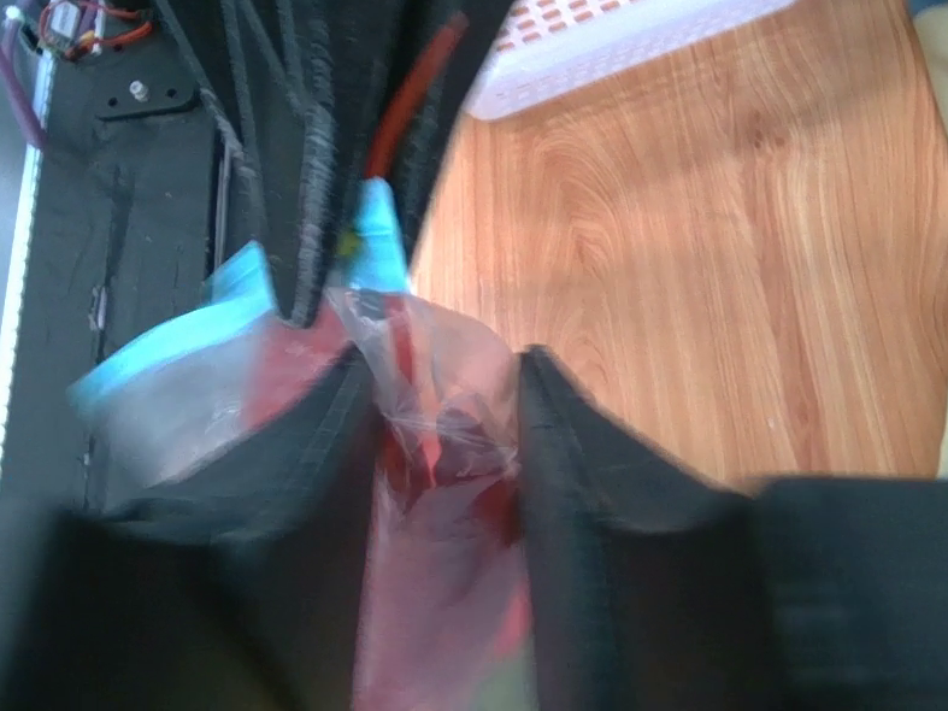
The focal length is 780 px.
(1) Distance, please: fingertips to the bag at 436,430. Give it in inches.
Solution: 1.1 in.
